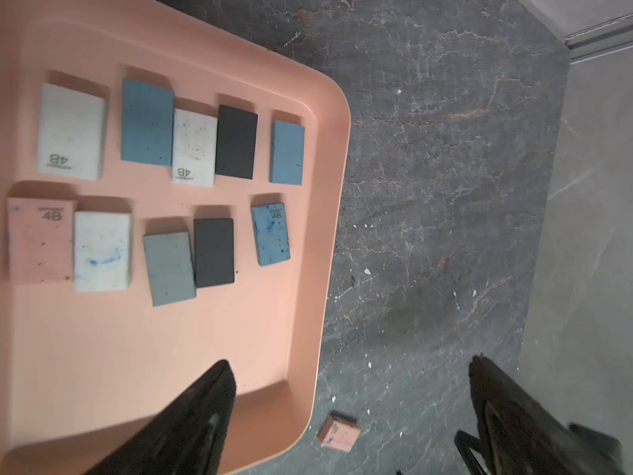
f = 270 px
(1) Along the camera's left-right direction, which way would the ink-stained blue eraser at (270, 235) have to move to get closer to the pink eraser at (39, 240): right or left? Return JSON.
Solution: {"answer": "left"}
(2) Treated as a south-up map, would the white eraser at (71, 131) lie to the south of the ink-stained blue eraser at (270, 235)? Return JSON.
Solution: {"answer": "yes"}
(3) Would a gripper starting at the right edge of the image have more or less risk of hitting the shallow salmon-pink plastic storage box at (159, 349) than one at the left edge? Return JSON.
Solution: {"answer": "less"}
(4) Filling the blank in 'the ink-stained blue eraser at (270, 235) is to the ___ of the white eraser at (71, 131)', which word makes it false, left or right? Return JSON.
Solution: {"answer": "left"}
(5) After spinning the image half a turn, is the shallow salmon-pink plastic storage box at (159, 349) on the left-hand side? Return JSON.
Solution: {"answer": "no"}
